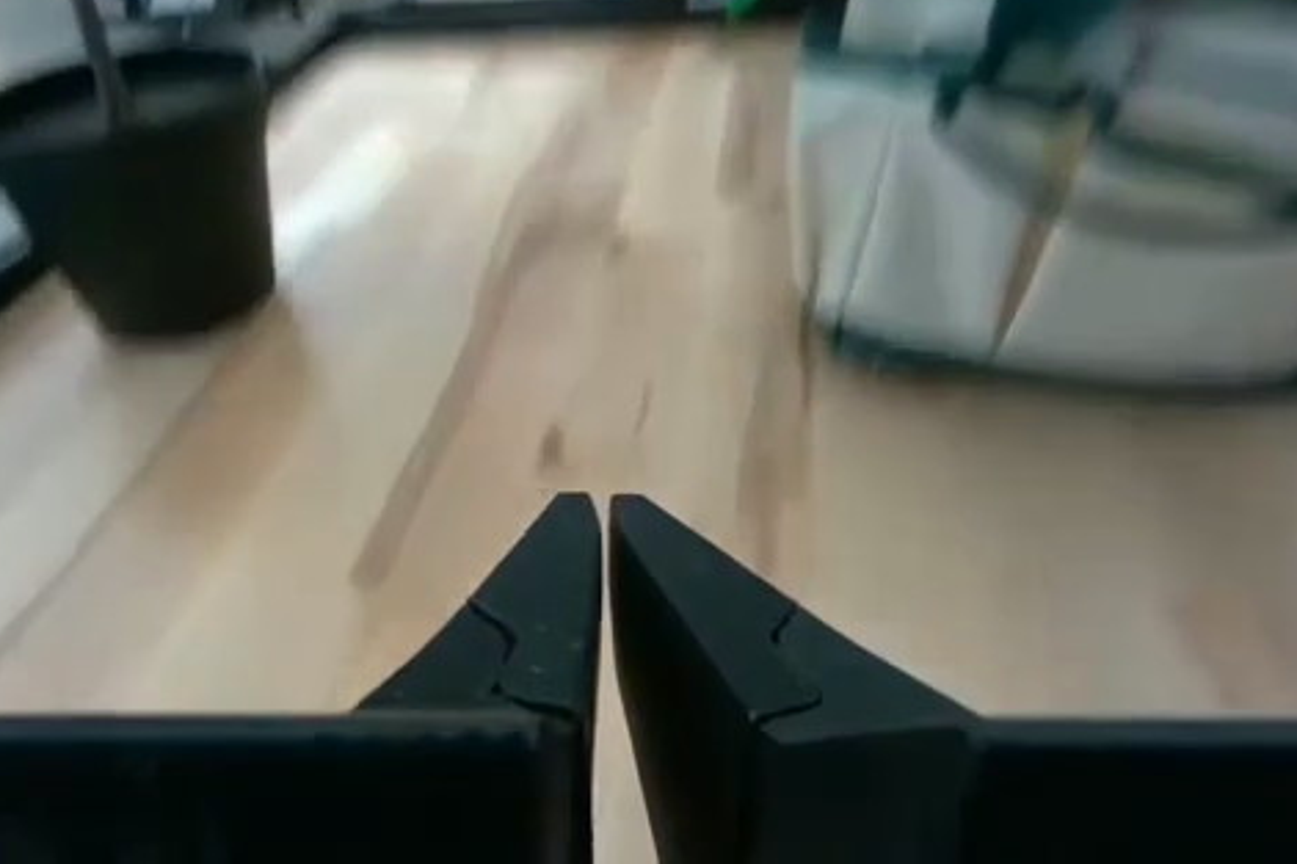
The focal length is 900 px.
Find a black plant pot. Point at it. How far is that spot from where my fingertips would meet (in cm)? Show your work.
Where the fingertips would meet: pixel (603, 531), depth ≈ 11.0 cm
Black plant pot: pixel (142, 197), depth ≈ 35.1 cm
Ahead = object depth - fingertip depth = 35.1 - 11.0 = 24.1 cm
Right of the fingertips ≈ -16.0 cm
Down from the fingertips ≈ -8.9 cm
Distance = sqrt(ahead^2 + right^2 + down^2) = sqrt(24.1^2 + (-16.0)^2 + (-8.9)^2) = 30.3 cm
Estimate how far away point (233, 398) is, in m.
0.384
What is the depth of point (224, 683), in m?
0.270
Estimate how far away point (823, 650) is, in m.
0.068
